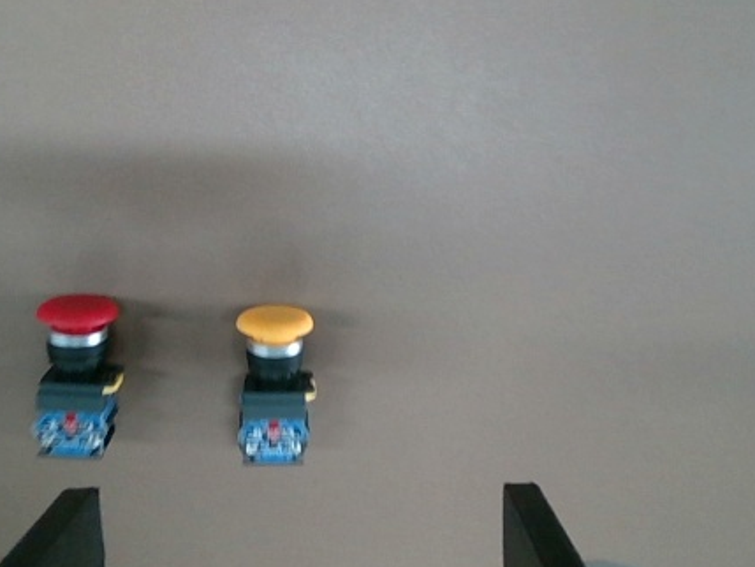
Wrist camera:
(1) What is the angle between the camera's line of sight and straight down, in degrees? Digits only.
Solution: 15
